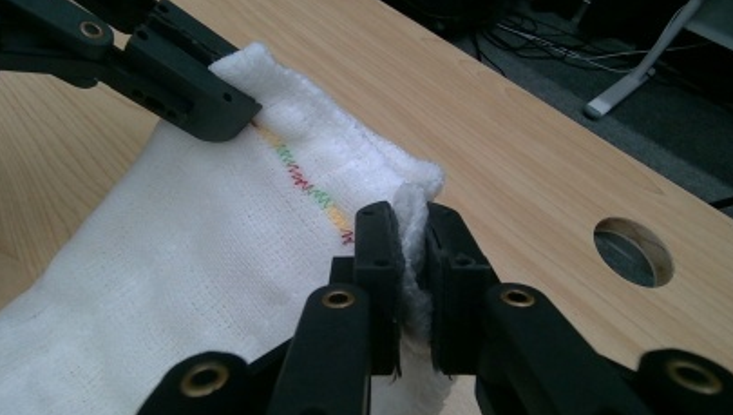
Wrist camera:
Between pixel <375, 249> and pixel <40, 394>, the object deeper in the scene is pixel <40, 394>.
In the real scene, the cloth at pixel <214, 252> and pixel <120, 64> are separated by 60mm, point to point.
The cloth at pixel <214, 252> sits 115mm from the camera.
